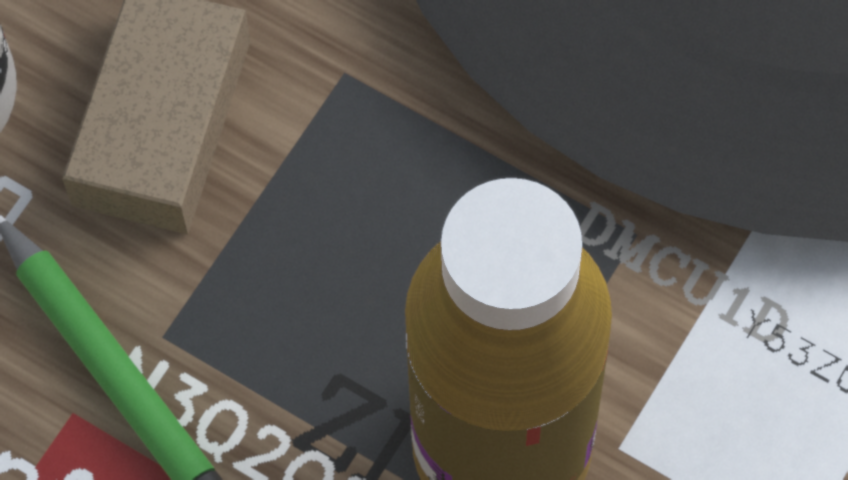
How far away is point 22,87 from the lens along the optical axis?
739 millimetres

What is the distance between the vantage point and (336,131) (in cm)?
73.3

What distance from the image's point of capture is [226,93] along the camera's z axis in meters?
0.727

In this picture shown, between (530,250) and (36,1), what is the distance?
0.236 metres

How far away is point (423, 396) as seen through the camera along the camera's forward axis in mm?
622

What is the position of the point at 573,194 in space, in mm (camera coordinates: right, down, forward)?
(41, -12, 725)

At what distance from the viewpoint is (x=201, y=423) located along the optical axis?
2.304ft

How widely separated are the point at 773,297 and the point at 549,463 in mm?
102

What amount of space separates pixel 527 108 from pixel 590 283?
129 mm

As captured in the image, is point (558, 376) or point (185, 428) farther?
point (185, 428)

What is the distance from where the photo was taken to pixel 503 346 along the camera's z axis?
582 millimetres

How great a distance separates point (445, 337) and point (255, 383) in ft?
0.418

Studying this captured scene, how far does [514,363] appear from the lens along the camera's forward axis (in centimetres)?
58.6

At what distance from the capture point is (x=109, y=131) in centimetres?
71.1

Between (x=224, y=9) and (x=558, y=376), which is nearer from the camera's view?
(x=558, y=376)

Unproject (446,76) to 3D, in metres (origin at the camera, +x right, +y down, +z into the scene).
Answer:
(0.006, -0.045, 0.739)
